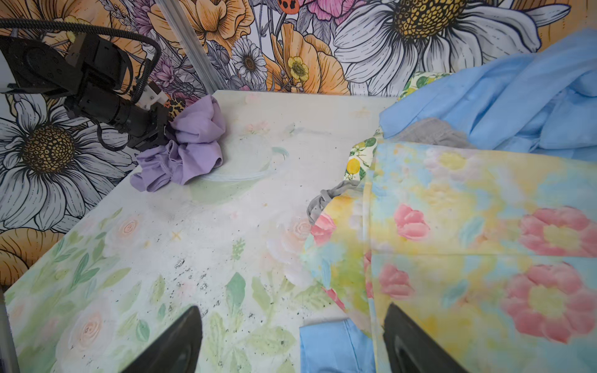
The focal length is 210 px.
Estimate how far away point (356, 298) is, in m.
0.224
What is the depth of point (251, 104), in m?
0.587
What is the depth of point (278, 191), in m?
0.376
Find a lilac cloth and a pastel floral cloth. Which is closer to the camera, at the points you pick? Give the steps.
Lilac cloth: pixel (175, 162), depth ≈ 47.3 cm
Pastel floral cloth: pixel (461, 236), depth ≈ 18.3 cm
Compare the depths: 18.3 < 47.3
Closer: pastel floral cloth
